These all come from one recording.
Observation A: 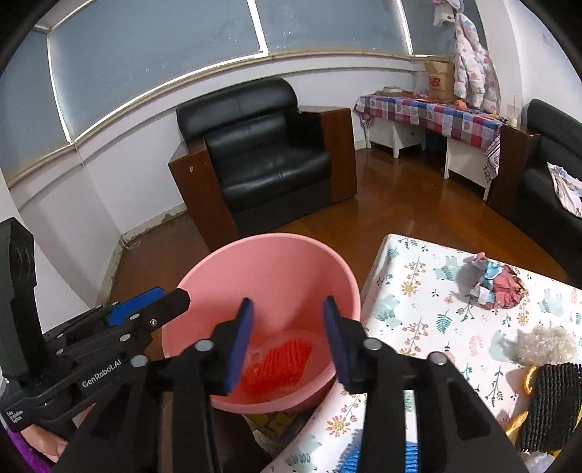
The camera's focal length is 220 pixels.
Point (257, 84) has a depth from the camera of 120 centimetres.
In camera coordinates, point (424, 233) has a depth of 96 centimetres.
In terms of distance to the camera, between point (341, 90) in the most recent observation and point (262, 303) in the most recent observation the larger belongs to point (341, 90) in the most recent observation.
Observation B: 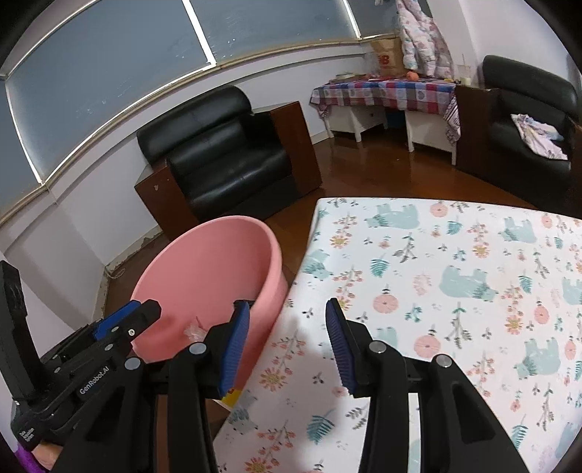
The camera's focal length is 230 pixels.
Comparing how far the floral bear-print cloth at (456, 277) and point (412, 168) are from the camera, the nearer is the floral bear-print cloth at (456, 277).
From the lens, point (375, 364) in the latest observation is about 7 centimetres away.
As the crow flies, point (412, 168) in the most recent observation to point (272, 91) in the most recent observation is 123 centimetres.
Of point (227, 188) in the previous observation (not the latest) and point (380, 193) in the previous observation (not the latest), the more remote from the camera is point (380, 193) in the previous observation (not the latest).
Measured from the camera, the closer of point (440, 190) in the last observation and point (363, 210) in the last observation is point (363, 210) in the last observation.
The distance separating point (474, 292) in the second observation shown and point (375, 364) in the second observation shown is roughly 17 centimetres.
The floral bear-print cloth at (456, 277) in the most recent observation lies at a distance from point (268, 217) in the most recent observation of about 110 centimetres.
